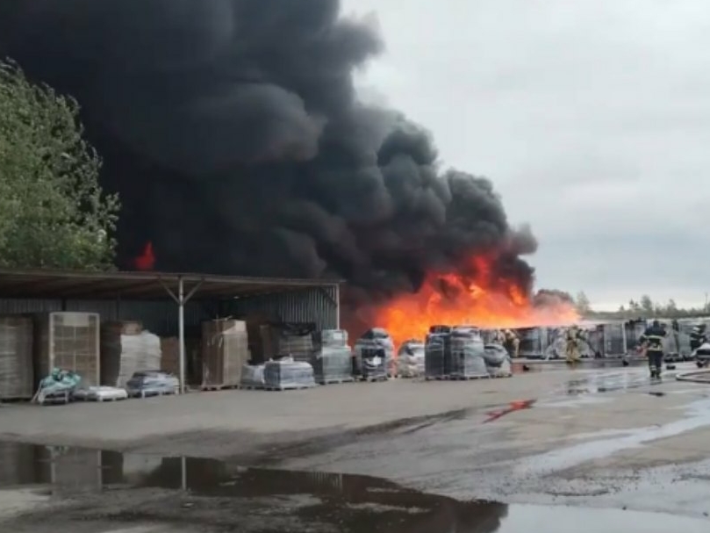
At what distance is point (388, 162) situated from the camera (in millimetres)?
37726

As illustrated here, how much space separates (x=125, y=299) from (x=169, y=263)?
799cm

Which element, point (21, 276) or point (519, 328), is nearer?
point (21, 276)

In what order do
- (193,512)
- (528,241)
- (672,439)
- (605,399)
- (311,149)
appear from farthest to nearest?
(528,241), (311,149), (605,399), (672,439), (193,512)

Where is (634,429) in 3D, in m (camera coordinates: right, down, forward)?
(3.38, 1.97, 10.97)

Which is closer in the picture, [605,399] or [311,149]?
[605,399]

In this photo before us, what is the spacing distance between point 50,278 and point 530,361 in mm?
19523

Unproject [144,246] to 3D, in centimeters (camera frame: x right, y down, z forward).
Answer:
(-775, -74, 3398)

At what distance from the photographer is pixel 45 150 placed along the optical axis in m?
28.0

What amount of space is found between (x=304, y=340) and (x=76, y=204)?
990 centimetres

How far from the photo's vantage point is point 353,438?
11.4m

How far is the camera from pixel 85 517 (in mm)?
7287

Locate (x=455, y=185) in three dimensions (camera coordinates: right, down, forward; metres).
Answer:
(4.59, -3.70, 41.86)

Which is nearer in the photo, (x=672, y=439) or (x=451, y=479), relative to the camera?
(x=451, y=479)

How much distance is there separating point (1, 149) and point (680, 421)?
64.9ft

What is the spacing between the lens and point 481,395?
16646 millimetres

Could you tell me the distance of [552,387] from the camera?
18025mm

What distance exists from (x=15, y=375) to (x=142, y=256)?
1413 centimetres

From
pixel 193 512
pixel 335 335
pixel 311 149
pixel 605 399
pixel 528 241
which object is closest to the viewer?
pixel 193 512

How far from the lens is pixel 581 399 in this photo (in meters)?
14.9

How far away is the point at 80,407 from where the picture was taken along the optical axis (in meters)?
17.7

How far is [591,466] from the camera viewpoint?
28.1ft

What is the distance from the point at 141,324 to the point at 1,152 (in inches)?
236
